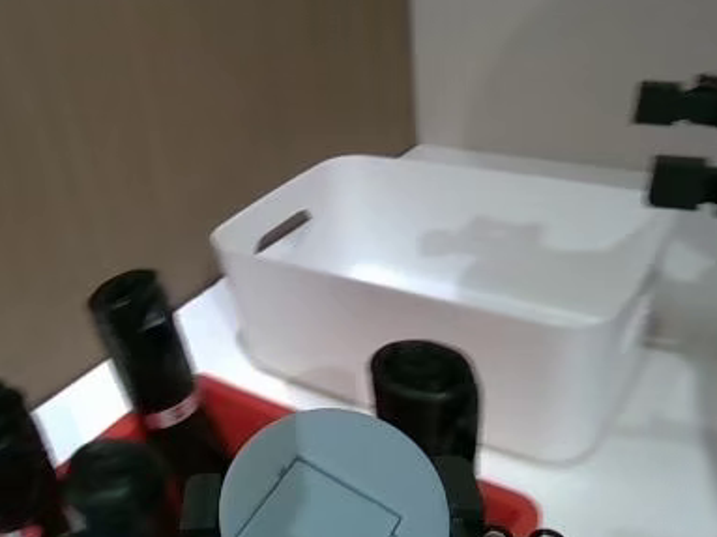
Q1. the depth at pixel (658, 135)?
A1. I'd estimate 82.9 centimeters.

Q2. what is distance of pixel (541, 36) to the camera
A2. It's about 84.4 centimeters away.

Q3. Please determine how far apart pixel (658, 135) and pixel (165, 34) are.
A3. 54.0 centimeters or so.

